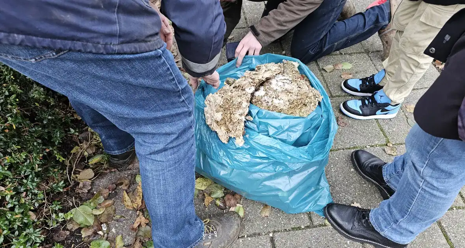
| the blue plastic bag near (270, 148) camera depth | 1.2m |
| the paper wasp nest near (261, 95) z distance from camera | 1.3m |
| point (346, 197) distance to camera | 1.4m |
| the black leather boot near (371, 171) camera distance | 1.4m |
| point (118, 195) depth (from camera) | 1.4m |
